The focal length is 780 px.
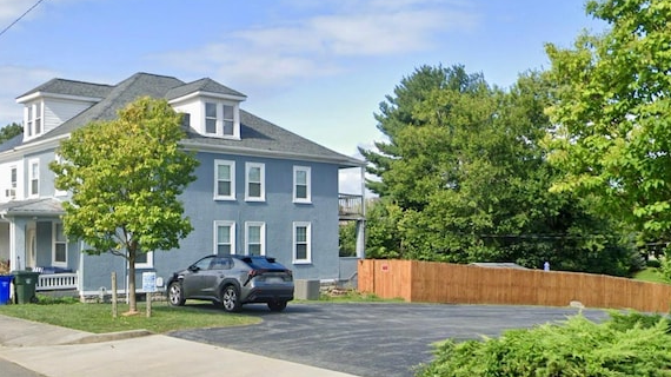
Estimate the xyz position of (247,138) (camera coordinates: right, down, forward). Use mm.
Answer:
(-3648, -2080, 32373)

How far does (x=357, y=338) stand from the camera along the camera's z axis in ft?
49.3

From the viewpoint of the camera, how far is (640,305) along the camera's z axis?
39883 millimetres

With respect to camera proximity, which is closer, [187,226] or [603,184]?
[603,184]

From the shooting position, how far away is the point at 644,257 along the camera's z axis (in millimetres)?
52235

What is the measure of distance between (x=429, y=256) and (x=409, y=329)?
1049 inches

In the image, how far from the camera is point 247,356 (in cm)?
1278

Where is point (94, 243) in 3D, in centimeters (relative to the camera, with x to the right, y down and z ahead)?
(-601, 137, 1940)

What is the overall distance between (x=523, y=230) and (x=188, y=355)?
108ft

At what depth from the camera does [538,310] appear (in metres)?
30.0

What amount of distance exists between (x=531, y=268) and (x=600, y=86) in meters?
35.6

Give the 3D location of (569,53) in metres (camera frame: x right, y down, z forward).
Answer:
(2.98, -1.72, 9.94)

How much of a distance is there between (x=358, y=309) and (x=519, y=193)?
68.6 feet

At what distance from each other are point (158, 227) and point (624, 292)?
28073 mm

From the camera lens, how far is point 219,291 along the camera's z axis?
21242mm

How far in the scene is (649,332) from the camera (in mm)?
8634

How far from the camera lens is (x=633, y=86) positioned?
9.09m

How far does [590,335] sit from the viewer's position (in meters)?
8.71

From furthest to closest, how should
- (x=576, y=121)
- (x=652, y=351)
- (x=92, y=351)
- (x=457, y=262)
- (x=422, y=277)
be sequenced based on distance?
(x=457, y=262), (x=422, y=277), (x=92, y=351), (x=576, y=121), (x=652, y=351)

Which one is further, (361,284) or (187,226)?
(361,284)

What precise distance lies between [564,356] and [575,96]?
3596 millimetres

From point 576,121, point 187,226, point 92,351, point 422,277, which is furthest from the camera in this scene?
point 422,277

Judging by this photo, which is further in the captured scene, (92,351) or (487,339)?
(92,351)
